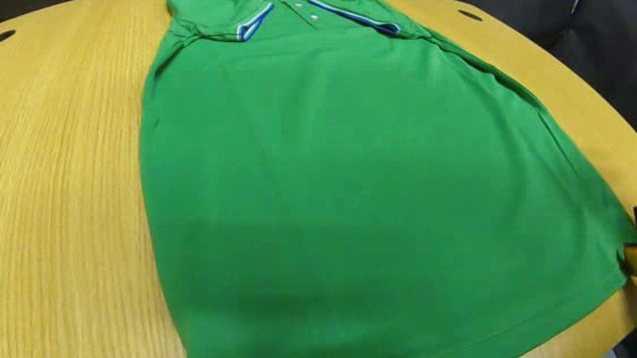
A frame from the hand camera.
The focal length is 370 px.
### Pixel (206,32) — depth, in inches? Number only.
11.7

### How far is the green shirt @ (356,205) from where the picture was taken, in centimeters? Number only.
18.8

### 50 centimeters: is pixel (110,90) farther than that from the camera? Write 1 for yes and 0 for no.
0

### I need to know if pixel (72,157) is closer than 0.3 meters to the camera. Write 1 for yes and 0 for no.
1

